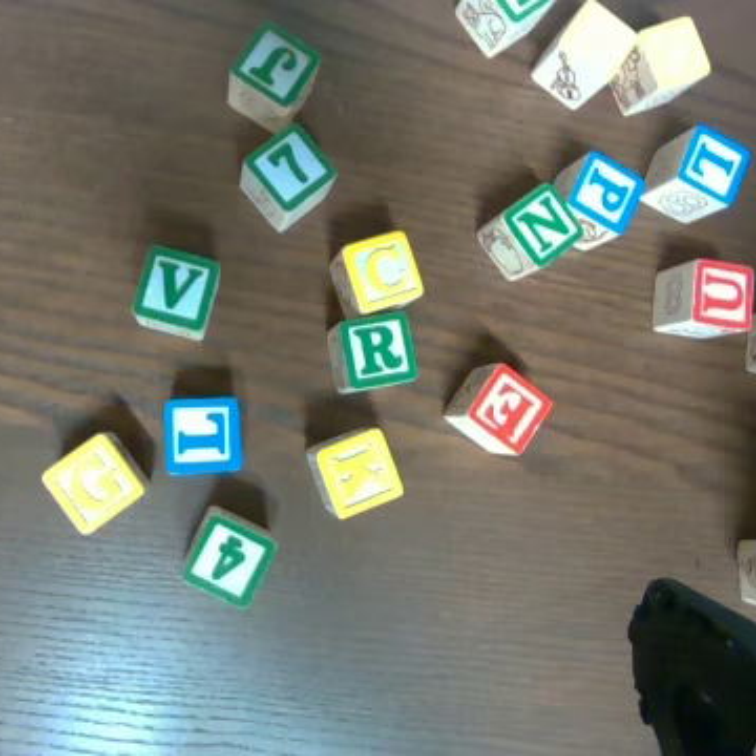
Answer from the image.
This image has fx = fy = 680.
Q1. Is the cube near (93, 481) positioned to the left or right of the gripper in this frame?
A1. left

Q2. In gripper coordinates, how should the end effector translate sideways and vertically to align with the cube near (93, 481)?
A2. left: 7.9 centimetres; down: 8.4 centimetres

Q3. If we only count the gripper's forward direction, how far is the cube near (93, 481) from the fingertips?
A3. about 15.4 centimetres

